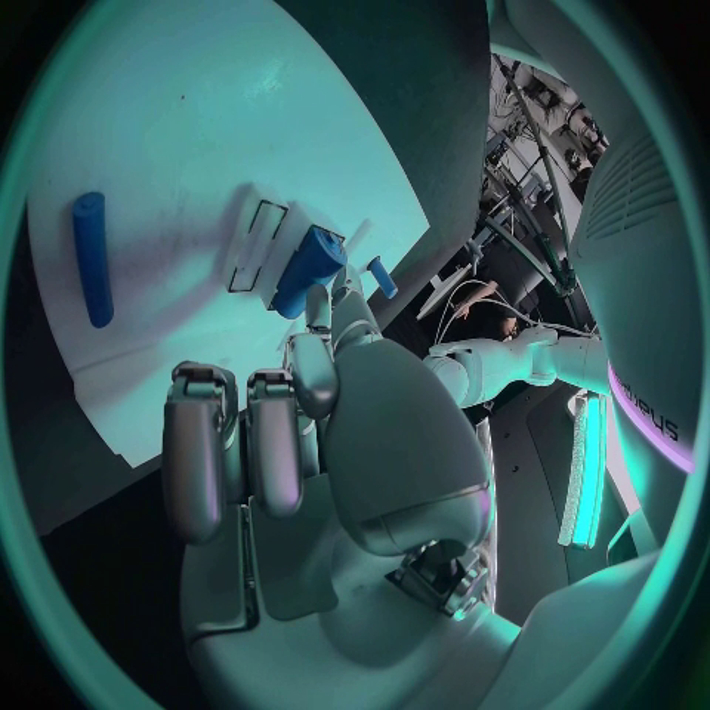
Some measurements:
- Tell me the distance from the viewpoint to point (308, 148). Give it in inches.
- 3.4 inches
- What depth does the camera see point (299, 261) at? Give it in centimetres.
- 12.4 centimetres
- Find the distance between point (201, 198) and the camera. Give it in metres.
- 0.069 metres
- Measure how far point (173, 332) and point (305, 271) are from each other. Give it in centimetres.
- 10.5 centimetres
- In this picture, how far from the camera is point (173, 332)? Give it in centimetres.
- 11.1 centimetres
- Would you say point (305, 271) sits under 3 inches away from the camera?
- no
